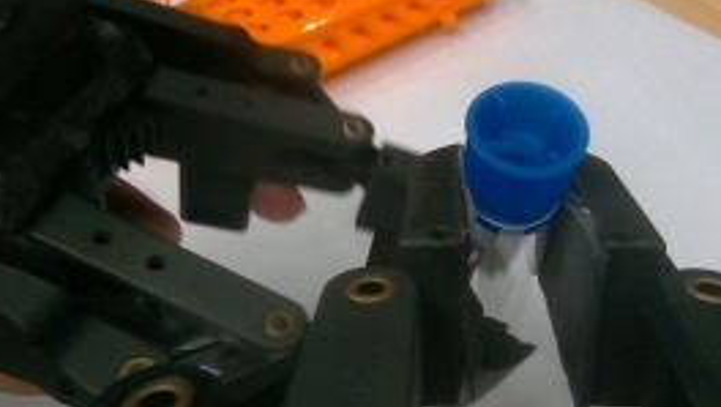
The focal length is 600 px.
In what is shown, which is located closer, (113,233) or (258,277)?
(113,233)

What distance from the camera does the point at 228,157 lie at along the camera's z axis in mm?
155

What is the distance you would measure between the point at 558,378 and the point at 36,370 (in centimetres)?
18.8

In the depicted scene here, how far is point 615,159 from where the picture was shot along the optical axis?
0.30 meters

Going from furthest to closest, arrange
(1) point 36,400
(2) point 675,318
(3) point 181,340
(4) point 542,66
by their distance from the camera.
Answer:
(4) point 542,66 > (1) point 36,400 > (3) point 181,340 > (2) point 675,318

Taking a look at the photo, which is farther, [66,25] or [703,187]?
[703,187]

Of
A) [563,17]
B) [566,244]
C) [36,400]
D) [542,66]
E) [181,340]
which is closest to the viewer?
[566,244]

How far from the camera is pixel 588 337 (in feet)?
0.25

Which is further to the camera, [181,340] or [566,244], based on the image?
[181,340]

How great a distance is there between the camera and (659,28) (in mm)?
373

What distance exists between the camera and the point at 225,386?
0.06 meters

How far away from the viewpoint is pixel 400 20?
38.0cm

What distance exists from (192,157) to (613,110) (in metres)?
0.26

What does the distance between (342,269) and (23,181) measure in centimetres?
18.2

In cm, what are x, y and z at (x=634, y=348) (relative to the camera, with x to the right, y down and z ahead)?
(3.6, 1.9, 7.5)

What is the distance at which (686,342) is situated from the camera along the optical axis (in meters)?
0.06

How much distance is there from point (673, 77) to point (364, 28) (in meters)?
0.20

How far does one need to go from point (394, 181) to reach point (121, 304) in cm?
6.5

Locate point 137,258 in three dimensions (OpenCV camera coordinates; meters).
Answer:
(-0.040, 0.010, 0.118)

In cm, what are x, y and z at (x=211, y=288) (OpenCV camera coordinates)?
(-2.7, 1.5, 11.6)

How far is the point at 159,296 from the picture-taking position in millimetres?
113

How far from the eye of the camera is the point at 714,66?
1.117 feet

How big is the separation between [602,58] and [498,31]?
0.242 ft
